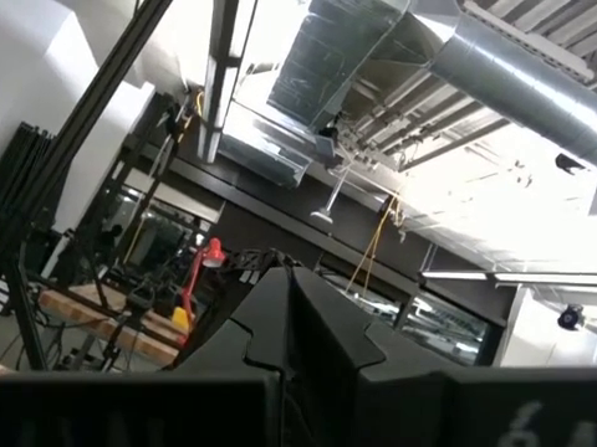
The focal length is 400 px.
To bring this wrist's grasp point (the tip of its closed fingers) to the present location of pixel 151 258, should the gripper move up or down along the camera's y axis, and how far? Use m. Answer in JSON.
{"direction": "down", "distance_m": 0.272}

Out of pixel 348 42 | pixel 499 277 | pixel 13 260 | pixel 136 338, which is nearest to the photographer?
pixel 13 260

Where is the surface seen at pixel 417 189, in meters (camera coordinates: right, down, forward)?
(0.996, -0.292, 3.586)

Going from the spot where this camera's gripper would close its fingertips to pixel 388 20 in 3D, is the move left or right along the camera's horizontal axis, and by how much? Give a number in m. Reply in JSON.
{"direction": "right", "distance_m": 0.382}

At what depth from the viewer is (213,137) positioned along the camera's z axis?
3196 mm

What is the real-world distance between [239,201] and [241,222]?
189 millimetres

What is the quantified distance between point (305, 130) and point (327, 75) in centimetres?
70.7

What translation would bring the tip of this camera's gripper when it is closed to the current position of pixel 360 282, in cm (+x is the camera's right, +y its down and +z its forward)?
(53.6, 50.7, 361.3)

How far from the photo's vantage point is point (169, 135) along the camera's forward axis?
10.938ft

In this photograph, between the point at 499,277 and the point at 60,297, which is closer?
the point at 60,297

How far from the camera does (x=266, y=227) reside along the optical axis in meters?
3.576

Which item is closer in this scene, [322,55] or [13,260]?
[13,260]

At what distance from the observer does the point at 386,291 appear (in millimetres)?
3775

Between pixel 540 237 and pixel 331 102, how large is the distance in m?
2.016

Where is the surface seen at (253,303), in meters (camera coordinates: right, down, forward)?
(-0.009, 0.016, 0.083)

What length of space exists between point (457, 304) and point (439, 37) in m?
2.850

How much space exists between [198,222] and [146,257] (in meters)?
0.514

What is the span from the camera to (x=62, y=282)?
153.9 centimetres

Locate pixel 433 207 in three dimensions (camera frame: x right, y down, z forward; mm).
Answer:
(1164, -137, 3701)

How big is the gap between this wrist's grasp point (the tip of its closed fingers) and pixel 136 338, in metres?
1.441

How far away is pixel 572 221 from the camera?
2993mm

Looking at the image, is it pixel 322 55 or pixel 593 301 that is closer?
pixel 322 55

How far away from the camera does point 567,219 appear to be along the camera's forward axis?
3011mm

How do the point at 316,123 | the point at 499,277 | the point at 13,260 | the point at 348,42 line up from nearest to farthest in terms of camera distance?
the point at 13,260, the point at 348,42, the point at 316,123, the point at 499,277

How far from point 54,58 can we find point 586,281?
401.8 centimetres

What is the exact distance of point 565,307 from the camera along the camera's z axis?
3864 millimetres

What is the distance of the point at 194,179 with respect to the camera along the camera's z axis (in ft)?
11.333
